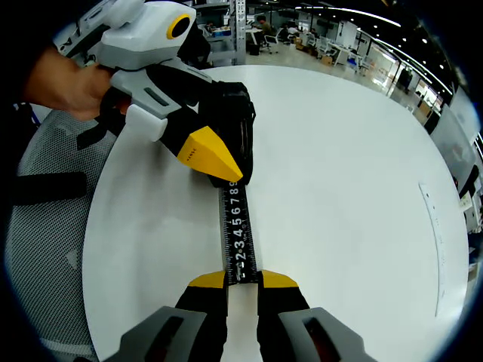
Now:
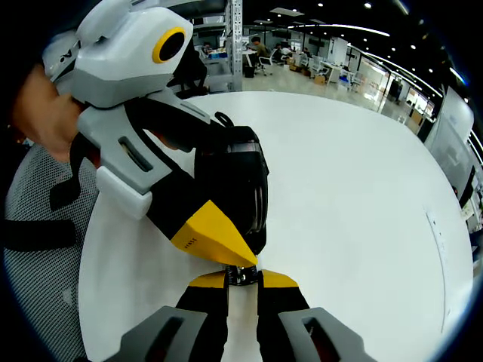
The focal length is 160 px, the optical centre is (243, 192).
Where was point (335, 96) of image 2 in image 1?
[341, 76]
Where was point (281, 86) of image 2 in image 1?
[285, 63]
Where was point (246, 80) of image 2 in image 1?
[250, 57]
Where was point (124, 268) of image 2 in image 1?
[130, 209]
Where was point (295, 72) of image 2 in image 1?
[301, 52]
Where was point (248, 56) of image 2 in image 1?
[253, 34]
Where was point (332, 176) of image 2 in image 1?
[321, 135]
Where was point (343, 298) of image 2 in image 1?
[329, 239]
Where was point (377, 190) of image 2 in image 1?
[366, 152]
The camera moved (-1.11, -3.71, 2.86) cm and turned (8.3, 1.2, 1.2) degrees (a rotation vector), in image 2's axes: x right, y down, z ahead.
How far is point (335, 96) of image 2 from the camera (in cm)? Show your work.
Match in image 1: (341, 76)
Lens distortion: too large to triangulate
Depth by eye ≈ 238.7 cm
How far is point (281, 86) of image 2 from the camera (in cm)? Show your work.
Match in image 1: (285, 63)
Lens distortion: too large to triangulate
Depth by eye ≈ 245.1 cm
